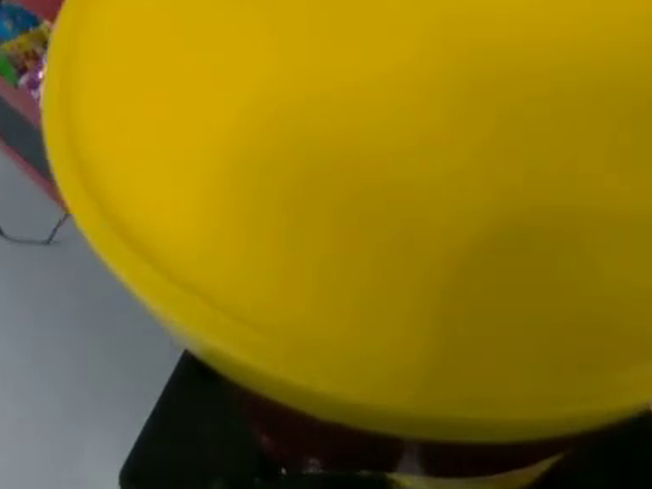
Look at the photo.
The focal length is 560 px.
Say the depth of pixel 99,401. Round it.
I'd estimate 1.3 meters.
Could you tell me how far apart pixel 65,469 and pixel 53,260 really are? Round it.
I get 0.5 meters.
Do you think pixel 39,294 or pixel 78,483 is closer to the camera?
The closer one is pixel 78,483.
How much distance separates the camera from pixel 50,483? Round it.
1.2 meters, roughly.
